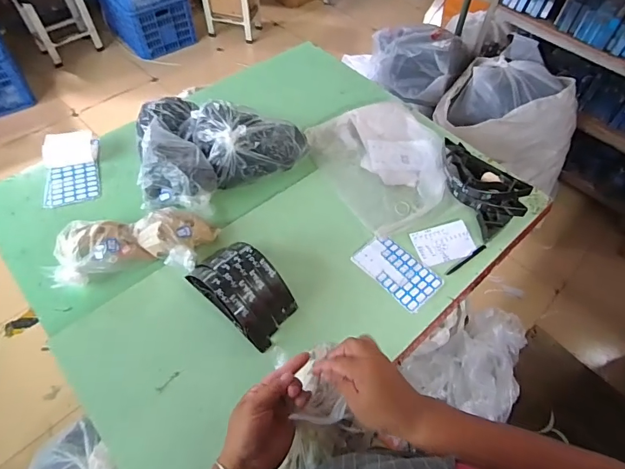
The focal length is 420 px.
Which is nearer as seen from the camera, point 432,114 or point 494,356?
point 494,356

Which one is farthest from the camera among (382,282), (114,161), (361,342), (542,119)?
(542,119)

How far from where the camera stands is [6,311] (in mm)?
1704

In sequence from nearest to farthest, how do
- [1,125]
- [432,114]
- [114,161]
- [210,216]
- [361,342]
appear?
[361,342], [210,216], [114,161], [432,114], [1,125]

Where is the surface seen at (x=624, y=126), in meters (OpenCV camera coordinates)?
(1.343, -0.463, 1.721)

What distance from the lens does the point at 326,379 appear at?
0.487m

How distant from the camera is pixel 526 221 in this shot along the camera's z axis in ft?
3.585

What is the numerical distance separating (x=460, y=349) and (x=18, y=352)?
5.198 feet

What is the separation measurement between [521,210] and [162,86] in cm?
233.5

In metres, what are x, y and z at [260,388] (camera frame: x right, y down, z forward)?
(-0.061, 0.182, 0.499)

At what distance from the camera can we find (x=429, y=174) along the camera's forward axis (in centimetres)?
116.4

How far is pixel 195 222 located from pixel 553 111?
1.512 metres

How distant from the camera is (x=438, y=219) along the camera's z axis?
42.86 inches

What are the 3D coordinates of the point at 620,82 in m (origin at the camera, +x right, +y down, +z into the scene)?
(1.495, -0.737, 1.941)

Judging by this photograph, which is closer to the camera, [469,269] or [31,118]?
[469,269]

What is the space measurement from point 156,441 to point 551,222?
1.998 metres

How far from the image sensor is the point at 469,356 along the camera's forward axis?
1.022 meters

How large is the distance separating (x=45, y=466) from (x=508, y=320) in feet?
4.327

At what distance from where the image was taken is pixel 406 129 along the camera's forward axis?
1.263 m

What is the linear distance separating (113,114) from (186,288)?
194.0 cm

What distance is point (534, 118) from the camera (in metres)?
1.695

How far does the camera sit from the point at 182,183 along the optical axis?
40.84 inches
